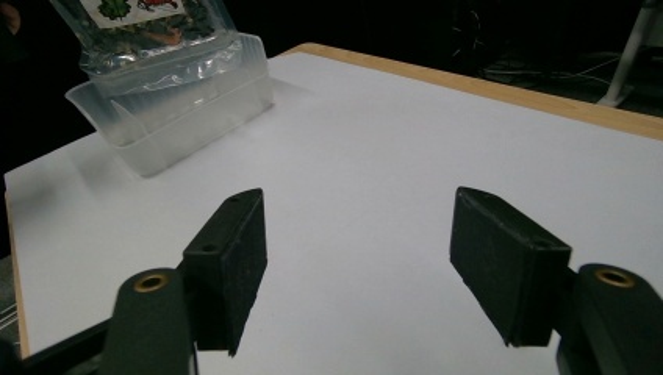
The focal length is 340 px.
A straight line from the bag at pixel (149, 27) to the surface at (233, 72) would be 0.110 m long.
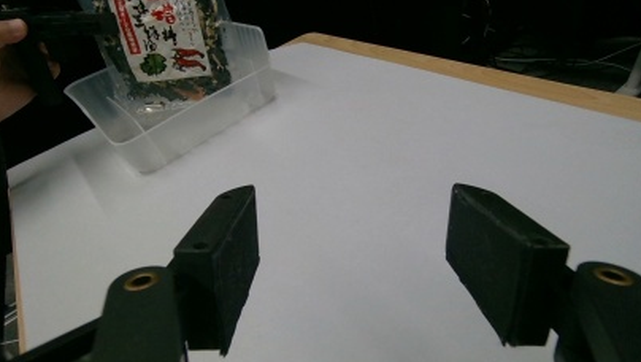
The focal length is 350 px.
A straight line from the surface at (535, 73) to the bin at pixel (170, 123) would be 1.719 m long.
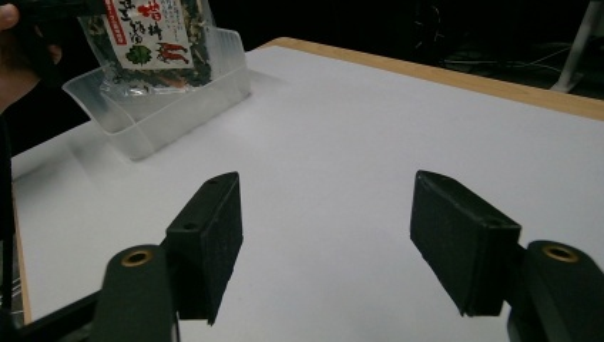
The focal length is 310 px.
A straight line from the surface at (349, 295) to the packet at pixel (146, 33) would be 0.390 m long.
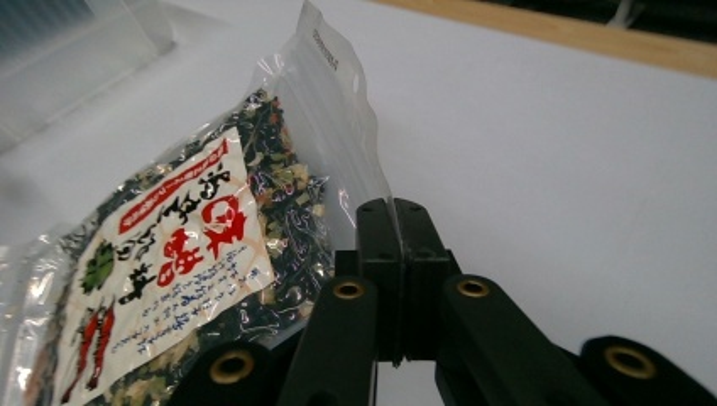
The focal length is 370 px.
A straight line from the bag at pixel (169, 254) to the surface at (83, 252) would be 0.069 m long.
